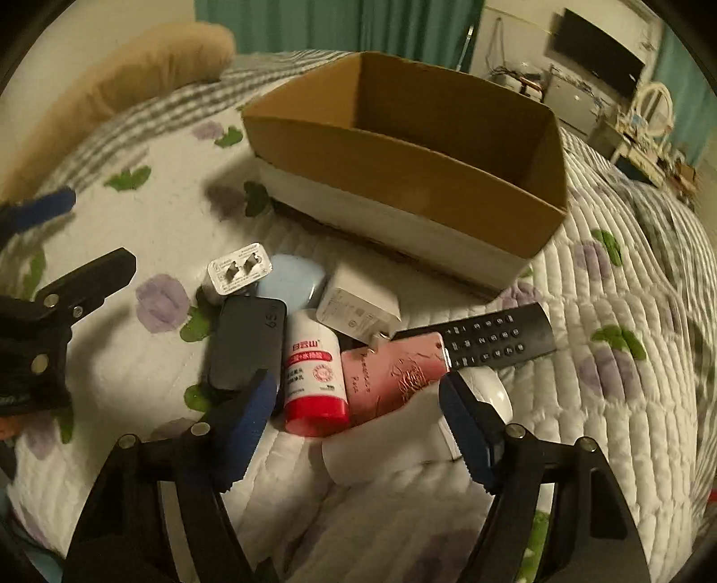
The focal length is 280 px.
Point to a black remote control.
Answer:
(493,337)

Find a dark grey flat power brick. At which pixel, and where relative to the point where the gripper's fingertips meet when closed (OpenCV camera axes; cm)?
(249, 345), offset (-6.1, -1.2, 1.4)

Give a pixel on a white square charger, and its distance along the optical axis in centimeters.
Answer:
[359,305], 16.4 centimeters

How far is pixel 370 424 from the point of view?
0.441 ft

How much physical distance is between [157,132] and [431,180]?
0.278 m

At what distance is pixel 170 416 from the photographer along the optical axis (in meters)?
0.123

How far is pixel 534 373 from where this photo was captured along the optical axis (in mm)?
151

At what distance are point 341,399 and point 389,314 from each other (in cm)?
5.8

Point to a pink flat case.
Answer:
(390, 377)

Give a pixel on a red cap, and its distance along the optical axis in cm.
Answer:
(317, 416), 13.2 cm

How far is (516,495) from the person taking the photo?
0.045m

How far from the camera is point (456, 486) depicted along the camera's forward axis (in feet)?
0.330

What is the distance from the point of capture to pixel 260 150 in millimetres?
168

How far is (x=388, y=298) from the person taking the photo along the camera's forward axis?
18.1 centimetres

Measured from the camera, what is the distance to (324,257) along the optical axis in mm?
222

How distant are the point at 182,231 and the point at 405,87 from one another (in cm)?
26.7

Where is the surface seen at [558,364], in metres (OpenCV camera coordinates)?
(0.132, 0.042, 0.144)

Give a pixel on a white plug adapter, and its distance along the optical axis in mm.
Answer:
(240, 271), 154 mm

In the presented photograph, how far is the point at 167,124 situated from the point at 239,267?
0.744ft

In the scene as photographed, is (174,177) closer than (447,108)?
Yes

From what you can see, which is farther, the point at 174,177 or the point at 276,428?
the point at 174,177

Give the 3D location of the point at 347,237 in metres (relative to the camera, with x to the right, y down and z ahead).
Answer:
(-0.008, -0.051, 0.218)

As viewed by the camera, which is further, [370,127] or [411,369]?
[370,127]
